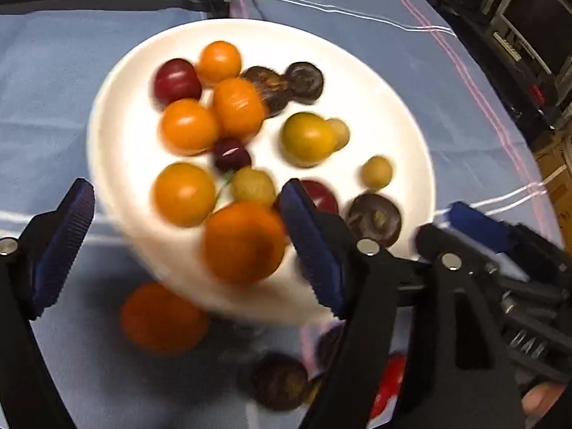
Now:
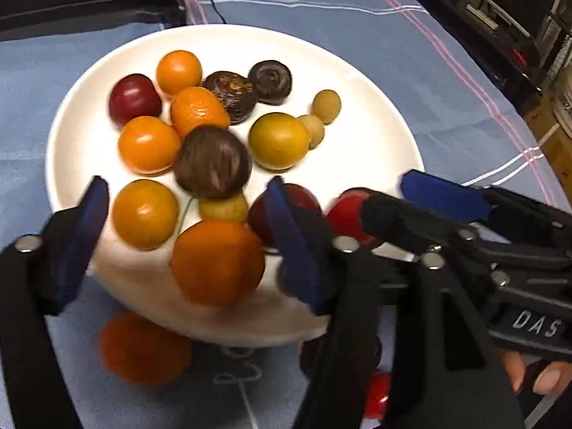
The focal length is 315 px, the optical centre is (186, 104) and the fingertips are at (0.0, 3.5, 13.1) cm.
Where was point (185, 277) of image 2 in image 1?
[213, 256]
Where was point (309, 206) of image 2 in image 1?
[330, 207]
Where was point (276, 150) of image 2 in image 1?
[305, 147]
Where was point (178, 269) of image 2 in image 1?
[208, 247]
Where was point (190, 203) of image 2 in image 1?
[224, 186]
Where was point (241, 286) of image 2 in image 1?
[263, 269]
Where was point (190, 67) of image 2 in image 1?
[231, 59]
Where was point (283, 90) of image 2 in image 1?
[315, 92]
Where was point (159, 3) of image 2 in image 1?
out of view
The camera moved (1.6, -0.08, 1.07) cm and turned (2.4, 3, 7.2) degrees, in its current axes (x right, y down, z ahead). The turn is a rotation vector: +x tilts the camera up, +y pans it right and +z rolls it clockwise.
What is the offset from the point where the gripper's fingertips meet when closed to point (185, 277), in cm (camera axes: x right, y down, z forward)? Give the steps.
In image 1: (213, 256)
Lens distortion: too large to triangulate
Depth ≈ 12.3 cm
Right of the camera ≈ -0.1 cm
Down from the camera ≈ 7.6 cm
Offset = (right, down, depth) - fingertips = (-0.1, 7.6, 12.3) - (0.0, 3.5, 13.1) = (-0.1, 4.1, -0.8) cm
Between the fingers? no
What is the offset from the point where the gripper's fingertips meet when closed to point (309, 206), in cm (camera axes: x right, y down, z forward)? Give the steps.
In image 1: (330, 207)
Lens distortion: too large to triangulate
Depth ≈ 14.9 cm
Right of the camera ≈ 6.4 cm
Down from the camera ≈ 5.3 cm
Offset = (right, down, depth) - fingertips = (6.4, 5.3, 14.9) - (0.0, 3.5, 13.1) = (6.4, 1.8, 1.8) cm
Between the fingers? no
